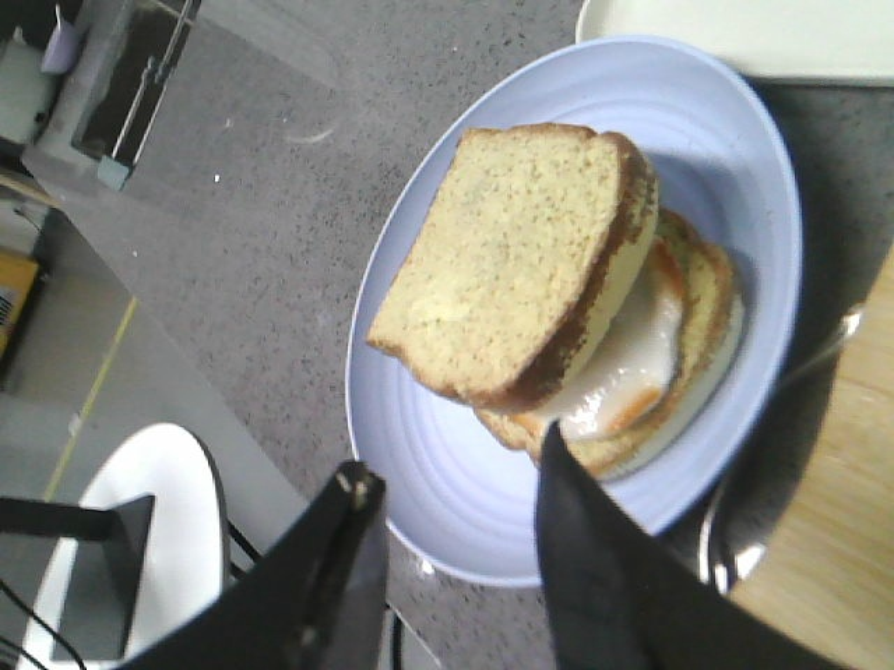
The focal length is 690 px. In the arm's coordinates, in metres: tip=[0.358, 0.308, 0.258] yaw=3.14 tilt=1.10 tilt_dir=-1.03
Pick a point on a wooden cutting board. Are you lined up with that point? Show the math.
Wooden cutting board: at (820, 586)
Spot straight below the gripper: (784, 583)
Gap right in the image ≈ 0.009 m
Gap up in the image ≈ -0.002 m
Image right, in the arm's axes = (cos(yaw), sin(yaw)) = (cos(3.14), sin(3.14)) = (-1.000, 0.002)
Image up, in the arm's axes = (-sin(yaw), cos(yaw)) = (-0.002, -1.000)
Move = gap right · image right + gap up · image up = 0.009 · (-1.000, 0.002) + (-0.002) · (-0.002, -1.000) = (-0.009, 0.002) m
Goal = tip + move = (0.358, 0.308) + (-0.009, 0.002) = (0.349, 0.310) m
Length of the move = √((-0.009)² + 0.002²) = 0.009 m
Lined up (within 0.02 m)? 0.009 < 0.02, so yes
